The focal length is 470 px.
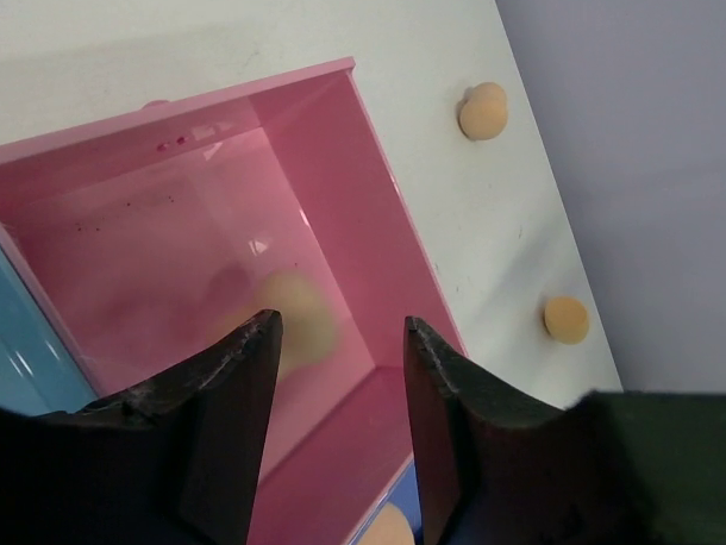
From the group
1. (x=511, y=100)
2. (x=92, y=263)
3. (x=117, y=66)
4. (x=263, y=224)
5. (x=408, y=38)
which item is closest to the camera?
(x=92, y=263)

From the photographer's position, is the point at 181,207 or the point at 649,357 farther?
the point at 649,357

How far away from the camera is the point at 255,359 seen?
11.9cm

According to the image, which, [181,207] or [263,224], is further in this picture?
[263,224]

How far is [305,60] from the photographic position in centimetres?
28.6

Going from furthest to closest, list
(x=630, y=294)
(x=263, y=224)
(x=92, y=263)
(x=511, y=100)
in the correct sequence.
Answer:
1. (x=630, y=294)
2. (x=511, y=100)
3. (x=263, y=224)
4. (x=92, y=263)

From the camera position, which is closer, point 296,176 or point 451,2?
point 296,176

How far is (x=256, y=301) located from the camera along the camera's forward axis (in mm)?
237

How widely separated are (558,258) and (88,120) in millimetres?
469

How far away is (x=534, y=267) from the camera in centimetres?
47.5

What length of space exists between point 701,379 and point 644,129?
0.340 meters

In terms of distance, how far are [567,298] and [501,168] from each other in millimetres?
145

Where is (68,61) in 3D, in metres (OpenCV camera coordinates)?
(-0.122, -0.088, 0.191)

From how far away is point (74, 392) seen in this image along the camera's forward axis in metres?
0.126

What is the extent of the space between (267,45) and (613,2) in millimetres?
386

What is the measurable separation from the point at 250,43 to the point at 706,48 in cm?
43.6

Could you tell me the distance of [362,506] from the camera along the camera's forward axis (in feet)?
0.611

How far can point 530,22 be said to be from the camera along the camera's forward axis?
20.08 inches

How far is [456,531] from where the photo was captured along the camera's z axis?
7.5cm

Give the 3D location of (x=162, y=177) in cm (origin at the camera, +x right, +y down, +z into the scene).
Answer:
(-9.0, -4.3, 20.9)

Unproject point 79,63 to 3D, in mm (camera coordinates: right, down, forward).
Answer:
(-120, -88, 193)

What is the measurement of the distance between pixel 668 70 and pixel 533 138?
5.43 inches

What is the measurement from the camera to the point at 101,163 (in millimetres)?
159
